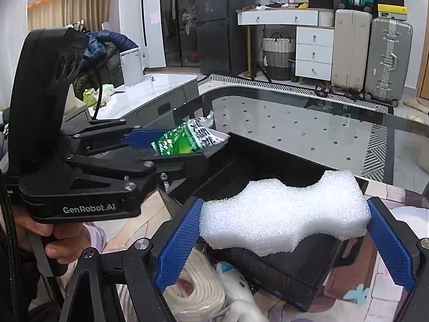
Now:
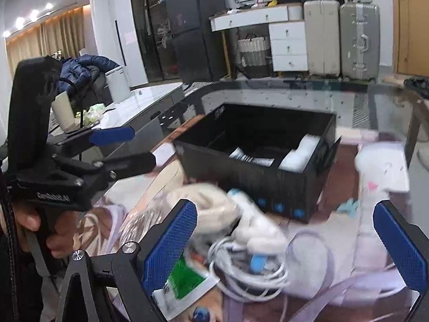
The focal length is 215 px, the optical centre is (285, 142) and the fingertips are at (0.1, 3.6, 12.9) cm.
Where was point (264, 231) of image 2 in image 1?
out of view
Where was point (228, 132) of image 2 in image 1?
[233, 164]
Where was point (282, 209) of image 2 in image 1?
[280, 295]
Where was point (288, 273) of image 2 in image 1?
out of view
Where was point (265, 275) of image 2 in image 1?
out of view
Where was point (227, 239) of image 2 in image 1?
out of view
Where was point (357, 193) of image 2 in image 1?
[370, 278]
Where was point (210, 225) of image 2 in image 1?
[191, 319]
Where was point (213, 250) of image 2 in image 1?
out of view
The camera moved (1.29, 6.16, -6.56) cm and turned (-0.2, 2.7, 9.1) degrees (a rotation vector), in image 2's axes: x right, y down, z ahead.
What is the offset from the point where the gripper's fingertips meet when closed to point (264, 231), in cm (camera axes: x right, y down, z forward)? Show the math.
Match in image 1: out of view, so can't triangulate
Depth ≈ 16.7 cm
Right of the camera ≈ -1.7 cm
Down from the camera ≈ 7.4 cm
Offset = (right, down, depth) − fingertips = (-1.7, 7.4, 16.7) − (0.1, 3.6, 12.9) = (-1.8, 3.8, 3.8) cm
Would the fingertips close on that exact spot? no
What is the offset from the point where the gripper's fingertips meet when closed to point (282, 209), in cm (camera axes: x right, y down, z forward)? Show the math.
Match in image 1: (280, 295)
Lens distortion: too large to triangulate
Depth ≈ 21.8 cm
Right of the camera ≈ -0.3 cm
Down from the camera ≈ 7.0 cm
Offset = (right, down, depth) − fingertips = (-0.3, 7.0, 21.8) − (0.1, 3.6, 12.9) = (-0.4, 3.4, 8.9) cm
Would the fingertips close on that exact spot? no
